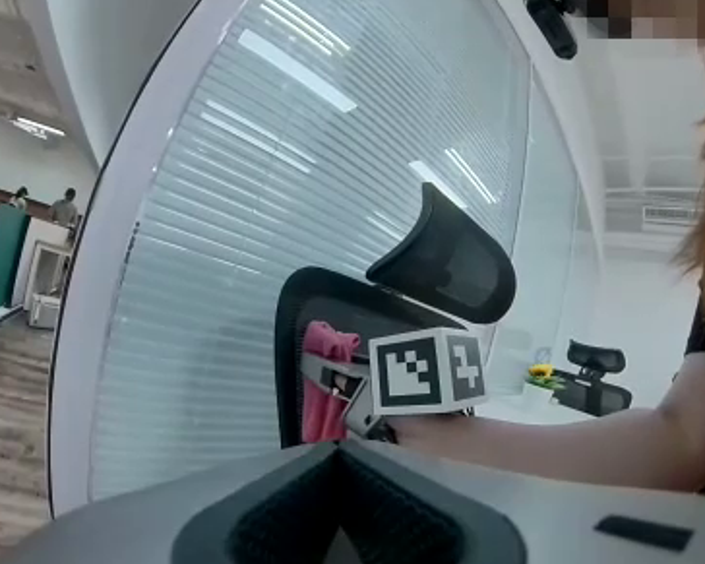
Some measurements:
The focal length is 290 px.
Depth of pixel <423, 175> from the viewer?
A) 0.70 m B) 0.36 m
A) 0.70 m
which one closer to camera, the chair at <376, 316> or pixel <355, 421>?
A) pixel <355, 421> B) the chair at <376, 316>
A) pixel <355, 421>
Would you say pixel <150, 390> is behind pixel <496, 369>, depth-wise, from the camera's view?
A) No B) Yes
A) No
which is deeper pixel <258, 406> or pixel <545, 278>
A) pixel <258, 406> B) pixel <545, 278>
B) pixel <545, 278>
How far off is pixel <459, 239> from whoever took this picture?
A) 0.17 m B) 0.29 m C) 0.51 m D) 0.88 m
C) 0.51 m
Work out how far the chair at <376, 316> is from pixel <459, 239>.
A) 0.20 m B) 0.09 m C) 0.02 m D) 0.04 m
A) 0.20 m
